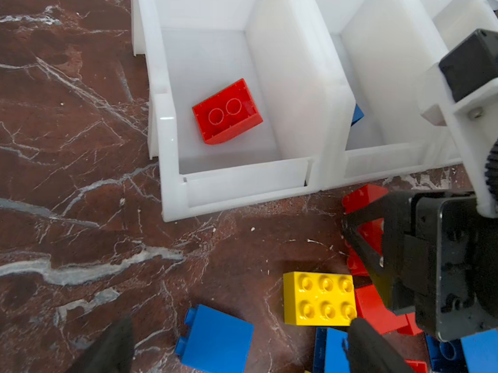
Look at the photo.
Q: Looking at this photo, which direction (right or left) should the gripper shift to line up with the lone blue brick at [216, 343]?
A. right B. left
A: B.
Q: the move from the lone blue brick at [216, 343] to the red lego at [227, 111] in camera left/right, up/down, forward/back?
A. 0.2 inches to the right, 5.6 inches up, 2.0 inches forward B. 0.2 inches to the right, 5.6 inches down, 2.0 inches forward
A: A.
